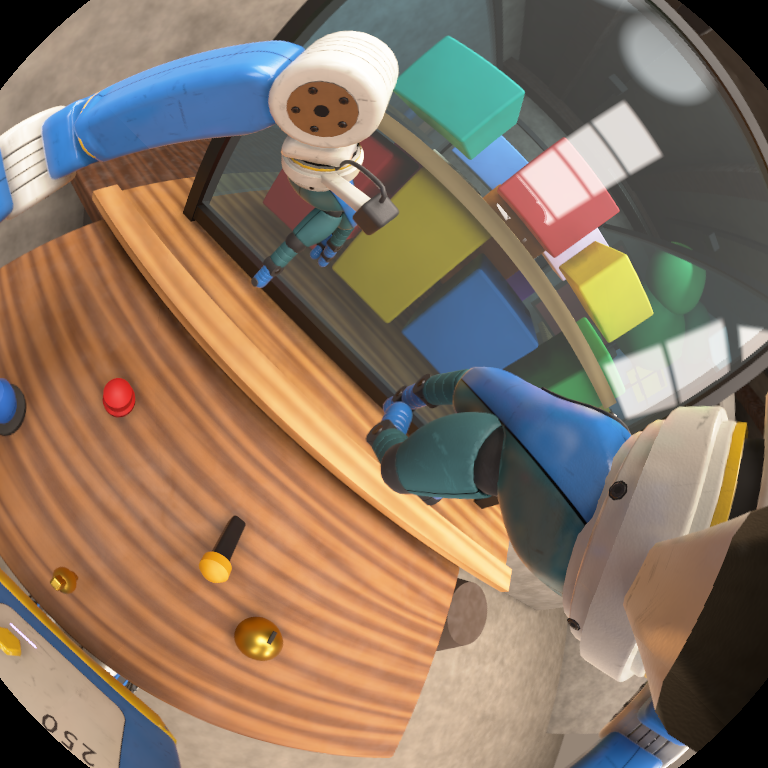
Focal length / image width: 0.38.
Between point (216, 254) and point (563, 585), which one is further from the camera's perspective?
point (216, 254)

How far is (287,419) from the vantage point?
0.396 meters

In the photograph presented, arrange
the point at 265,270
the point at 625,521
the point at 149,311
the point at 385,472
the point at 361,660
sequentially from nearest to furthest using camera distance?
the point at 625,521 → the point at 385,472 → the point at 265,270 → the point at 361,660 → the point at 149,311

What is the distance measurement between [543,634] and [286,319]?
11.330 ft

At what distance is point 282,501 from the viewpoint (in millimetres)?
393

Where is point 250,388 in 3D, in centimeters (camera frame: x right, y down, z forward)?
(-18.6, 0.6, 37.8)

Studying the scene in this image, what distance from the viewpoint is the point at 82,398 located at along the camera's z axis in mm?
243

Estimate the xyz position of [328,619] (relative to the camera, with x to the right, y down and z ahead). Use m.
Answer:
(-0.083, 0.353, 0.332)

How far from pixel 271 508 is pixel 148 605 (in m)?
0.234

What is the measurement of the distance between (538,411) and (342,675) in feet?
1.636

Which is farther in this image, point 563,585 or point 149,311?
point 149,311

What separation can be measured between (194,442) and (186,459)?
0.093 ft

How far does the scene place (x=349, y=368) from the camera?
51.5cm

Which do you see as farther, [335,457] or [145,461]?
[335,457]

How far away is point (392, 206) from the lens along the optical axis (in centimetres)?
14.7

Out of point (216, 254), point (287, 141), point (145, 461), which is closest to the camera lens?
point (287, 141)

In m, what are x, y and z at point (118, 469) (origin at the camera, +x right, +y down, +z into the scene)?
(-0.338, 0.109, 0.250)

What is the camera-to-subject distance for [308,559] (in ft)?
1.214

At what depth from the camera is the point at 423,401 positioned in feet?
0.583

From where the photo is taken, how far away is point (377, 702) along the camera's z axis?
27.5 cm

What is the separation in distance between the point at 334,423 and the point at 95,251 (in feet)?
1.870

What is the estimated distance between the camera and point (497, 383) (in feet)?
0.334

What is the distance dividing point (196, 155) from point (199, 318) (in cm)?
79.3
